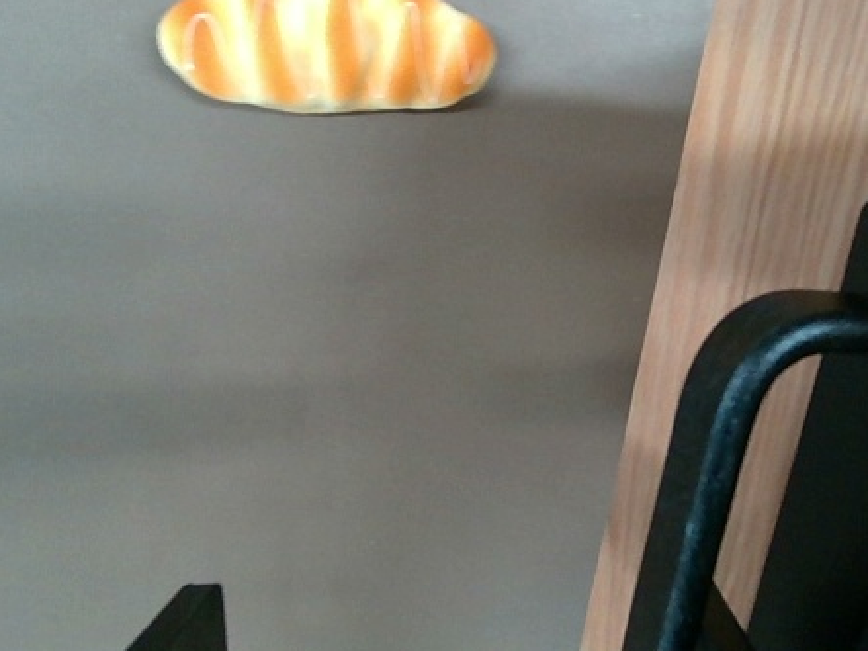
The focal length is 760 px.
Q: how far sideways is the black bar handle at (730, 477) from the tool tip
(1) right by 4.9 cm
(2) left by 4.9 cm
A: 1
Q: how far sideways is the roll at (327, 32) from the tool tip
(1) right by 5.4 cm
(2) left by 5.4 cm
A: 2
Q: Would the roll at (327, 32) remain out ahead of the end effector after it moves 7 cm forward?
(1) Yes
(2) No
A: 1
